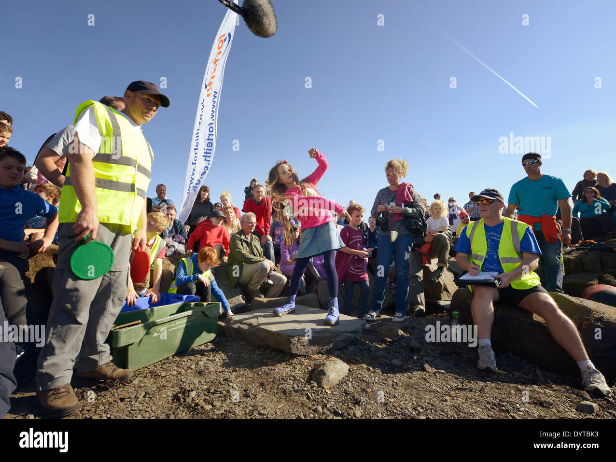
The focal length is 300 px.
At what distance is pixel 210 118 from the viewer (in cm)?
618

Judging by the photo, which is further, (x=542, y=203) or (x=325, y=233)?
(x=542, y=203)

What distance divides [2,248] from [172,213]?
155 inches

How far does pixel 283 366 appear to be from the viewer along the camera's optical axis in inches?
111

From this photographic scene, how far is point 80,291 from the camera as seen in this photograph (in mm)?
2015

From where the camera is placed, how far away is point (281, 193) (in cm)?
374

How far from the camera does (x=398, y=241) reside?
167 inches

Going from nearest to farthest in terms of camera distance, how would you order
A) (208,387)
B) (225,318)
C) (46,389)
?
1. (46,389)
2. (208,387)
3. (225,318)

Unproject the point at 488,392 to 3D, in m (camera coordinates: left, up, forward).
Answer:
(-1.51, -1.35, 2.52)

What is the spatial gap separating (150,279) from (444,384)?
378cm

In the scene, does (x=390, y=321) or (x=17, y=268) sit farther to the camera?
(x=390, y=321)

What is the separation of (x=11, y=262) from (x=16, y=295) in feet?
0.95

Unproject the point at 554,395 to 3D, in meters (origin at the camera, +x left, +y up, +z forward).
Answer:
(-2.08, -1.39, 2.52)

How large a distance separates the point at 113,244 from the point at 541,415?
3.42 metres

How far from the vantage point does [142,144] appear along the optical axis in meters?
2.41

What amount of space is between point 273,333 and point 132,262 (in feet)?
6.44

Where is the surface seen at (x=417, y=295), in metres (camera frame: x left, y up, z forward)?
(-1.77, -1.04, 4.86)

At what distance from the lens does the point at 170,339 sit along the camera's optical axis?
2940mm

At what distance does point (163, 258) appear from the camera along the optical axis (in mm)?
4562

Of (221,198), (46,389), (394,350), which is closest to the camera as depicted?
(46,389)

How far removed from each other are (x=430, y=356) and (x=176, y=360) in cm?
263

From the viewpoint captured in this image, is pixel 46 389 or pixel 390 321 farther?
pixel 390 321

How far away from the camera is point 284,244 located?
20.4ft
